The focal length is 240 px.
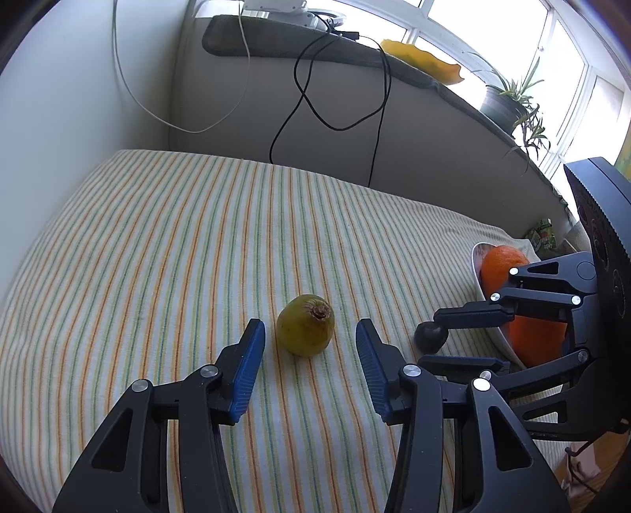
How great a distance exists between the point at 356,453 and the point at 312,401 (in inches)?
1.50

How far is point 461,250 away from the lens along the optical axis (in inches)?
10.26

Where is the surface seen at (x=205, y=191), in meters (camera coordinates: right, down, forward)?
(-0.092, -0.062, 0.193)

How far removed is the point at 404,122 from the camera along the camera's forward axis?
0.393m

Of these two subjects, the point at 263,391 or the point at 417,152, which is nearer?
the point at 263,391

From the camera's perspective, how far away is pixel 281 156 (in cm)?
43.0

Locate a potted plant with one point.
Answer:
(508, 103)

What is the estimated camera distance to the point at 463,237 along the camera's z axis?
0.289 meters

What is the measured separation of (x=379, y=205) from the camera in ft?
0.864

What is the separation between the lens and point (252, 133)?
1.271 ft

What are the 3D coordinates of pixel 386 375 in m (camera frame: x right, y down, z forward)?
(0.026, 0.039, 0.075)

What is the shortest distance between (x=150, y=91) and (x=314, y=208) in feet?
1.035

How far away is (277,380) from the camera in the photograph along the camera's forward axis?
0.374ft

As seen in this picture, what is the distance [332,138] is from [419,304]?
0.358m

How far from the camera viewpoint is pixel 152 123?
10.94 inches

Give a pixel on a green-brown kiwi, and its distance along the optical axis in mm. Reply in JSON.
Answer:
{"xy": [305, 330], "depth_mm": 116}

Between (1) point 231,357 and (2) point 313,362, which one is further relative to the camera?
(2) point 313,362

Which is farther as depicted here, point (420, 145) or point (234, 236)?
point (420, 145)

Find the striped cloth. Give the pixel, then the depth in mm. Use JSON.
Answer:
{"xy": [177, 245], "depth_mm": 148}
